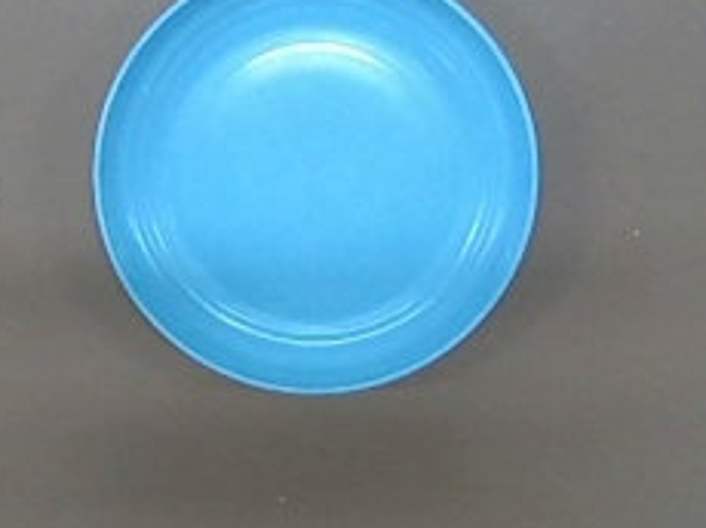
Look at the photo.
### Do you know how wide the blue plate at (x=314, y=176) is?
0.197 m

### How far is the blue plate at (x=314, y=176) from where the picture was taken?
0.545 m

